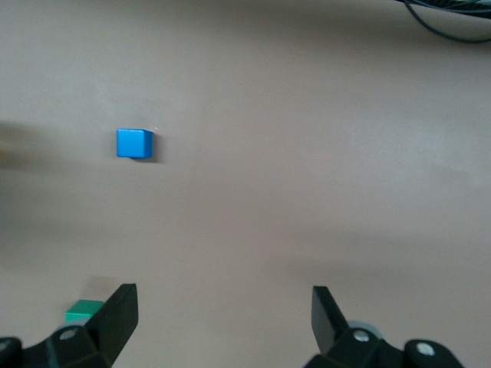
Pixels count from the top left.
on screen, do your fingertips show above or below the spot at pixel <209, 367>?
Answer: In the photo, the fingertips are above the spot at pixel <209, 367>.
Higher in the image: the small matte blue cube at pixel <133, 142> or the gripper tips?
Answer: In the image, the small matte blue cube at pixel <133, 142> appears higher than the gripper tips.
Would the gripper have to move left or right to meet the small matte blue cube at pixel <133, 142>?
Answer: Left, judging by the image.
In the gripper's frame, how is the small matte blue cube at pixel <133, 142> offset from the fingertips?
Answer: Shift 0.185 meters to the left, 0.093 meters up and 0.371 meters forward.
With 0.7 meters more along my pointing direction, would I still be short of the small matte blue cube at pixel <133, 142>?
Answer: no
